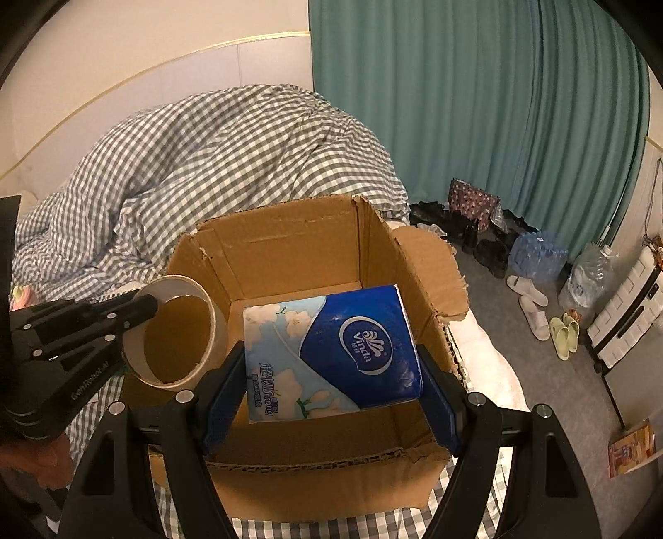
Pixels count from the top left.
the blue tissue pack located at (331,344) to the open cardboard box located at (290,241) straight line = 25 cm
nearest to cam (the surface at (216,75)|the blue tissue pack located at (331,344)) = the blue tissue pack located at (331,344)
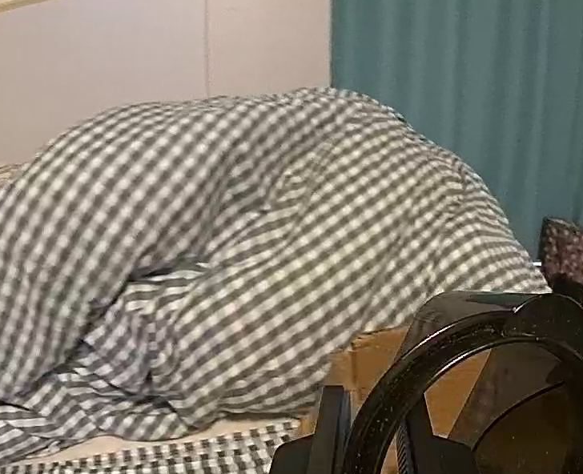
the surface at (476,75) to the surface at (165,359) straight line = 139 cm
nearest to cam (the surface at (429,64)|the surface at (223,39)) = the surface at (223,39)
